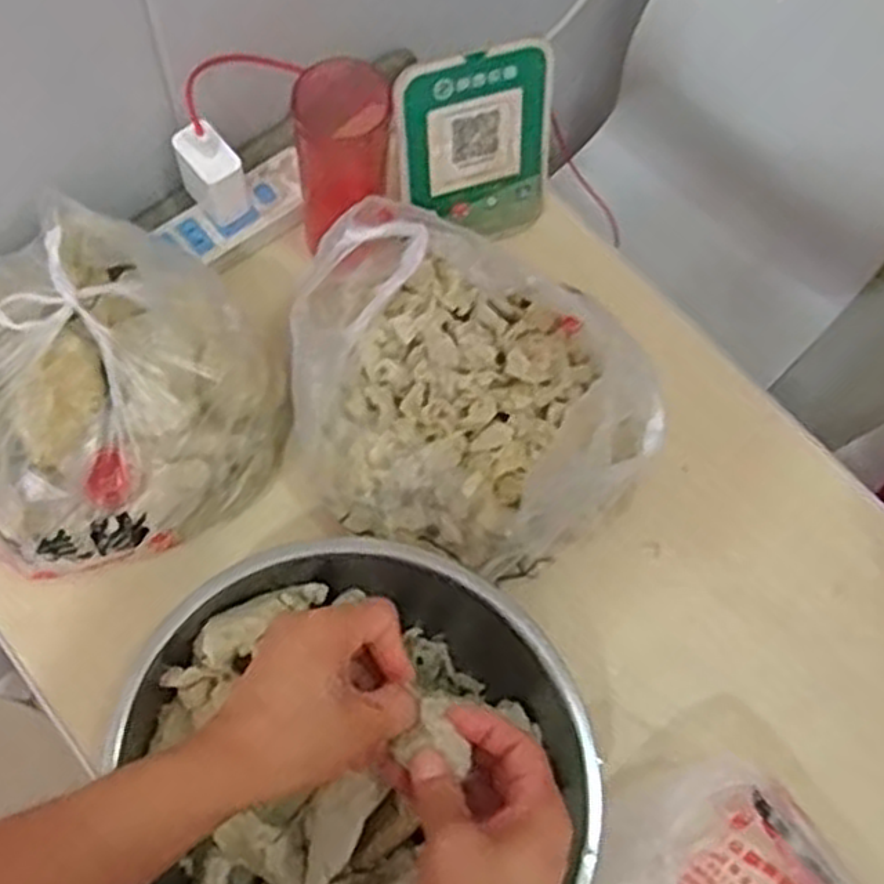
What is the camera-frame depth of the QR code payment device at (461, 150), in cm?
70.5
